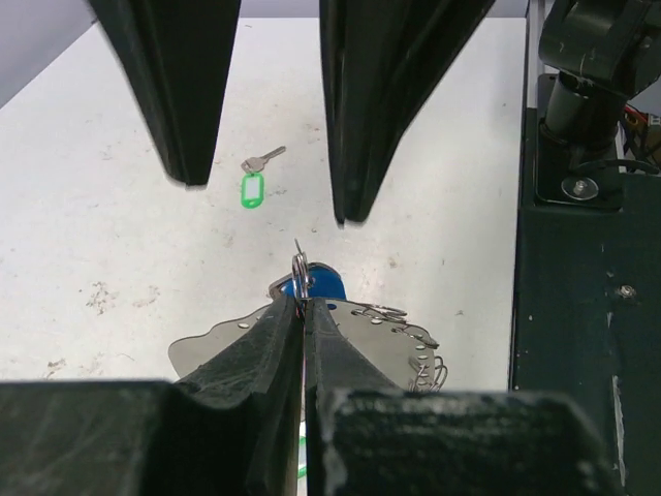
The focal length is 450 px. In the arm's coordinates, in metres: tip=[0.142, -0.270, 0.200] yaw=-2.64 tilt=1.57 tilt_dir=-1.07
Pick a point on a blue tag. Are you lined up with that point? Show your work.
Blue tag: pixel (324, 278)
Where the gripper would land if it went straight down: (346, 459)
Error right in the image ≈ 0.008 m (measured in the arm's xy plane; from this camera angle, the point appears left of the landing spot)
Error up in the image ≈ 0.008 m
Image right, in the arm's axes = (cos(yaw), sin(yaw)) = (cos(-2.64), sin(-2.64)) = (-0.877, -0.481)
Image up, in the arm's axes = (-sin(yaw), cos(yaw)) = (0.481, -0.877)
Move = error right * image right + error up * image up = 0.008 * (-0.877, -0.481) + 0.008 * (0.481, -0.877) = (-0.003, -0.011) m
Goal = tip + move = (0.142, -0.270) + (-0.003, -0.011) = (0.139, -0.281) m
Length of the move = sqrt((-0.003)^2 + (-0.011)^2) = 0.011 m
Lined up (within 0.02 m)? 0.011 < 0.02, so yes
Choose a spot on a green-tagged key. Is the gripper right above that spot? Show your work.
Green-tagged key: pixel (253, 190)
Where the gripper would land if it went straight down: (346, 459)
Error right in the image ≈ -0.088 m
Error up in the image ≈ 0.262 m
Image right, in the arm's axes = (cos(yaw), sin(yaw)) = (cos(-2.64), sin(-2.64)) = (-0.877, -0.481)
Image up, in the arm's axes = (-sin(yaw), cos(yaw)) = (0.481, -0.877)
Move = error right * image right + error up * image up = -0.088 * (-0.877, -0.481) + 0.262 * (0.481, -0.877) = (0.203, -0.187) m
Goal = tip + move = (0.142, -0.270) + (0.203, -0.187) = (0.345, -0.457) m
Length of the move = sqrt(0.203^2 + (-0.187)^2) = 0.276 m
Lined up (within 0.02 m)? 0.276 >= 0.02, so no
